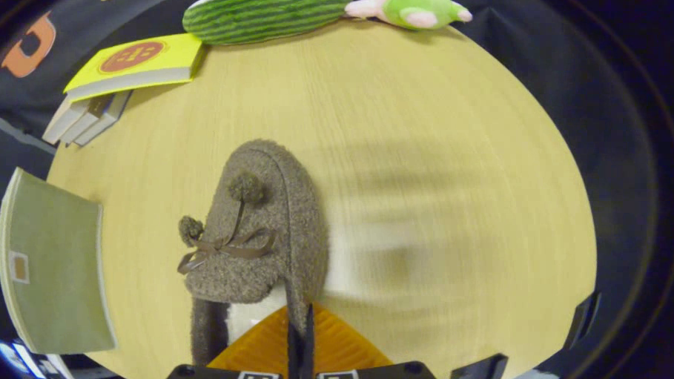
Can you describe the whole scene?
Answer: A wrist or hand-held camera looks down through a wide lens at a light wooden table, with a brown slipper near the gripper's orange fingers. A yellow book-like item and some other books are at the upper left, and a pale greenish box is at the left edge. Two green items, one long and striped and one with pink parts, lie along the far edge, and the surroundings are dark.
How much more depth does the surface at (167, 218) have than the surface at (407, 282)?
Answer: The surface at (167, 218) is 48 millimetres farther back.
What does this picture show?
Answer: A fuzzy brown slipper with a bow and pom-poms lies on a light wooden table in front of a gripper, with books, a box and green soft-looking items around the edge.
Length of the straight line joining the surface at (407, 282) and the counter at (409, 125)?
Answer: Around 173 millimetres.
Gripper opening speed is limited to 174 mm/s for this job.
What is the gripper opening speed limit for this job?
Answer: 174 mm/s
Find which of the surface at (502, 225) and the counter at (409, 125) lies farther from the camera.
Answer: I think the counter at (409, 125).
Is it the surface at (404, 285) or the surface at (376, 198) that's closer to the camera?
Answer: The surface at (404, 285) is closer to the camera.
